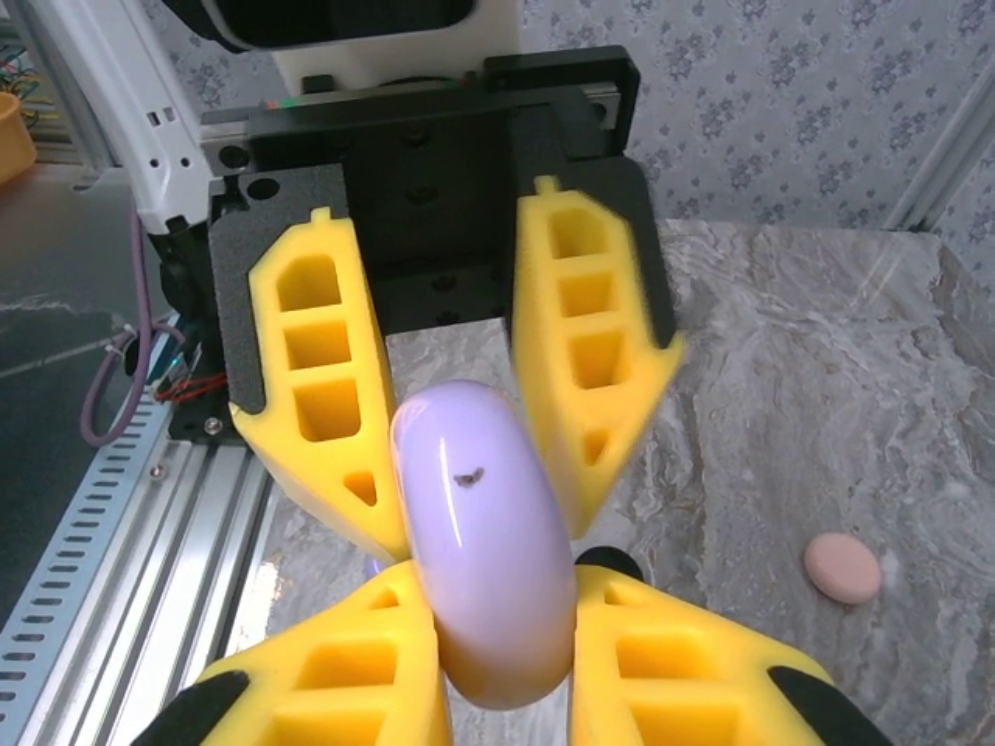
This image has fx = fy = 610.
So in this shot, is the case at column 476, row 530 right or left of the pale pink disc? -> Left
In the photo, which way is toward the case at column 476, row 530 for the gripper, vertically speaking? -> Up
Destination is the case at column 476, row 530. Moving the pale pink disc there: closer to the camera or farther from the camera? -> Closer
